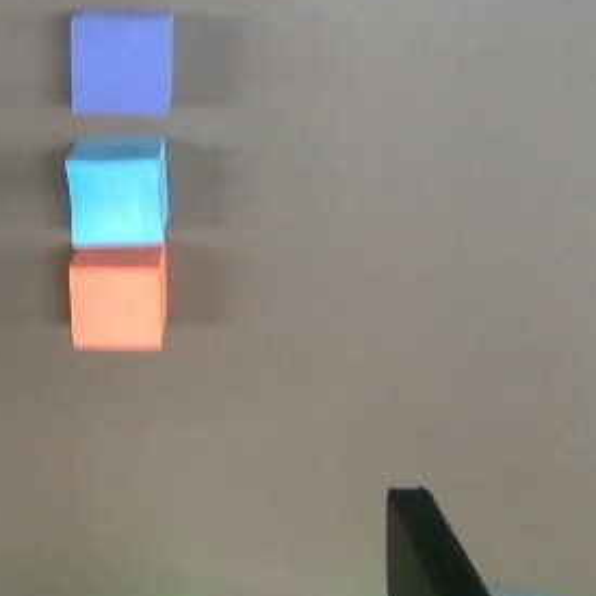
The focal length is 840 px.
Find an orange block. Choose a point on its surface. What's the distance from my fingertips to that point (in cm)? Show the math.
Where the fingertips would meet: pixel (141, 503), depth ≈ 16.4 cm
Orange block: pixel (115, 282), depth ≈ 58.0 cm
Forward = object depth - fingertip depth = 58.0 - 16.4 = 41.6 cm
Right of the fingertips ≈ -4.5 cm
Down from the fingertips ≈ -0.2 cm
Straight-line distance = sqrt(forward^2 + right^2 + down^2) = sqrt(41.6^2 + (-4.5)^2 + (-0.2)^2) = 41.8 cm
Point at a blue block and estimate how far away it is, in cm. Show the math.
Position in the image: (115, 174)
Edge pixels: (115, 137), (119, 245)
Apparent span = sqrt((119 - 115)^2 + (245 - 137)^2) = 108 px
Actual span ≈ 7.8 cm
Depth = focal length * actual span / apparent span = 840 * 7.8 / 108 = 60.7 cm
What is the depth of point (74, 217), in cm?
57.1
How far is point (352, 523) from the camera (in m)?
0.708
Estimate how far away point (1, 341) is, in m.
0.666
